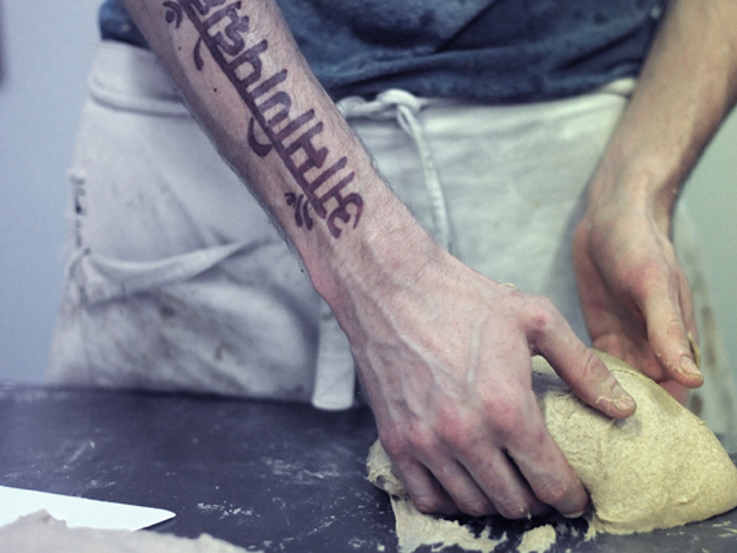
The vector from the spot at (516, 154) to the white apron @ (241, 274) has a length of 7.3 inches.
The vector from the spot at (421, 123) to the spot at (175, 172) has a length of 6.2 inches.
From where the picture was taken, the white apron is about 29.9 inches away.
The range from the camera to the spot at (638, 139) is 29.3 inches.
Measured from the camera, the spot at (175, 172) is 29.7 inches away.
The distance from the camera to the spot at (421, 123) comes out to 28.5 inches.
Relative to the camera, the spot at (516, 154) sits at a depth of 29.1 inches.
